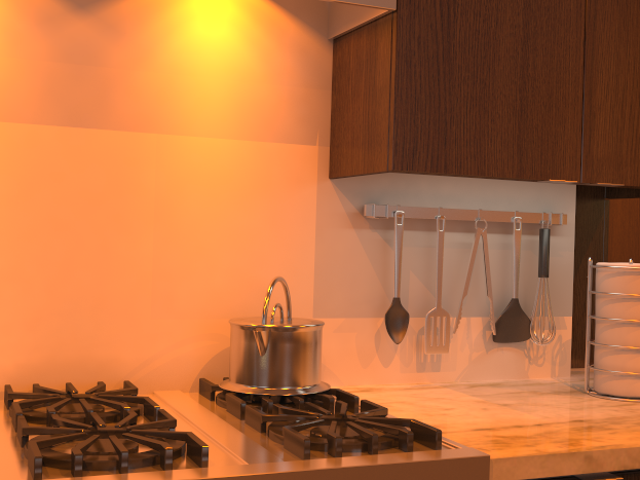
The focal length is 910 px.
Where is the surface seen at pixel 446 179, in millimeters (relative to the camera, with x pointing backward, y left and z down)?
(-2116, -295, -141)

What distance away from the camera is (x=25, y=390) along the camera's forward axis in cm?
177

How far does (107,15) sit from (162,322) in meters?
0.62

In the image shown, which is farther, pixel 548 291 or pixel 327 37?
pixel 548 291

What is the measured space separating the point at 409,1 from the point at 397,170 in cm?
32

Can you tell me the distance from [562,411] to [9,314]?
109cm

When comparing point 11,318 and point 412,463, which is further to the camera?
point 11,318

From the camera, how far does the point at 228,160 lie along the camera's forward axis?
1.92m

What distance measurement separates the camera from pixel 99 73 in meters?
1.81

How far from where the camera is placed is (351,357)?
203cm

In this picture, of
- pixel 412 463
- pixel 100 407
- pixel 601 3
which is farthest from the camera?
pixel 601 3

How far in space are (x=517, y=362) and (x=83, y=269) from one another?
1.05 m

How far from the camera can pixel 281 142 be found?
196 cm

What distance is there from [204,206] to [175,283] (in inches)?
6.7

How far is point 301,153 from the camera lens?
1.98 metres

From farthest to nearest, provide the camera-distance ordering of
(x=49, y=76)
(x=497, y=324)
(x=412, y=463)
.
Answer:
1. (x=497, y=324)
2. (x=49, y=76)
3. (x=412, y=463)

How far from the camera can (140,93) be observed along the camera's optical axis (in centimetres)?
184

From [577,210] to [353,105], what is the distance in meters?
0.84

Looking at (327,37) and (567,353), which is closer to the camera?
(327,37)

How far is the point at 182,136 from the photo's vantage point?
1.88 m

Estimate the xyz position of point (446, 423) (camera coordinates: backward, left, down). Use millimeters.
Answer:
(-1633, -227, 330)

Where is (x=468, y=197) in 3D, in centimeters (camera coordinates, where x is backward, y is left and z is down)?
(-214, -35, -10)

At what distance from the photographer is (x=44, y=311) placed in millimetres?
1779
